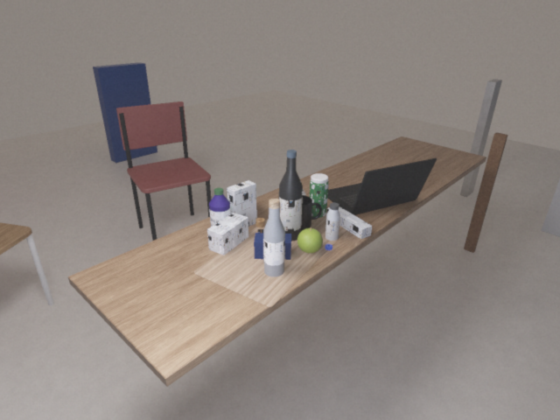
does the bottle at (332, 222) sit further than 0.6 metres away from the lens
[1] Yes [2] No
1
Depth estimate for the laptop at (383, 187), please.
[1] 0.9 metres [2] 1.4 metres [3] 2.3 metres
2
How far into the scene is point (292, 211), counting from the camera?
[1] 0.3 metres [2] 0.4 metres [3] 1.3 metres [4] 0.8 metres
3
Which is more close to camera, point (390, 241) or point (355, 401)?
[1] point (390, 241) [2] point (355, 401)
2
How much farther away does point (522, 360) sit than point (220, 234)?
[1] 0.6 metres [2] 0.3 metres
1
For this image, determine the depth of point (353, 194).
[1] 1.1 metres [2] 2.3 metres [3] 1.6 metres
3
